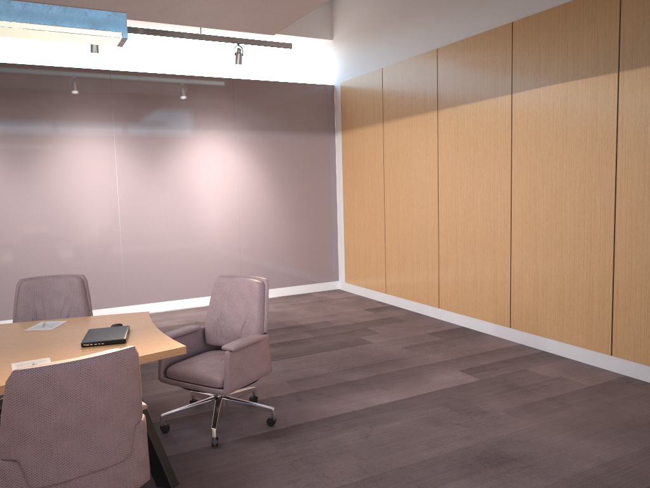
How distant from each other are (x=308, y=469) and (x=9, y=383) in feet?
5.62

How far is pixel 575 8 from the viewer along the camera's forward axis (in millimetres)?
4651

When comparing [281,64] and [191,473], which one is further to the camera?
[281,64]

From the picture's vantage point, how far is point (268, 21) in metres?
5.22

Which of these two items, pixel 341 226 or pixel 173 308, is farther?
pixel 341 226

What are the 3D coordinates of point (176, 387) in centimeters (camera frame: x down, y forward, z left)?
(115, 451, 119)

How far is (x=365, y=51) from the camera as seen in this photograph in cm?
749

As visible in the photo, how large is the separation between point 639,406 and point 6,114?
6.80m

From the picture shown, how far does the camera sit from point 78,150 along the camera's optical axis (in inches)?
265

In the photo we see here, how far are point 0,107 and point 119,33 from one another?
13.7 feet

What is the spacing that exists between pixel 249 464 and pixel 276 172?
17.3 feet

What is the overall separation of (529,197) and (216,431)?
136 inches

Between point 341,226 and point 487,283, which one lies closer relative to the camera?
point 487,283

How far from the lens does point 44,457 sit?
6.90 ft

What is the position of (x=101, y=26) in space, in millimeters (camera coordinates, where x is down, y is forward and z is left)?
(-1162, 3010, 1196)

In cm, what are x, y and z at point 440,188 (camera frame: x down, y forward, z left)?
(-62, 633, -129)

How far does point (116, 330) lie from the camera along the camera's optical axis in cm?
325

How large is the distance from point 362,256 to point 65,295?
4456mm

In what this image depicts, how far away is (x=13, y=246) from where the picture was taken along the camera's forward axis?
21.3 feet

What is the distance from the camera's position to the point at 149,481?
305 centimetres

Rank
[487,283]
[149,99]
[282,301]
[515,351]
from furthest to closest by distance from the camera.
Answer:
1. [282,301]
2. [149,99]
3. [487,283]
4. [515,351]

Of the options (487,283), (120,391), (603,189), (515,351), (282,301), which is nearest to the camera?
(120,391)

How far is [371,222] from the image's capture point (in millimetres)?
7636
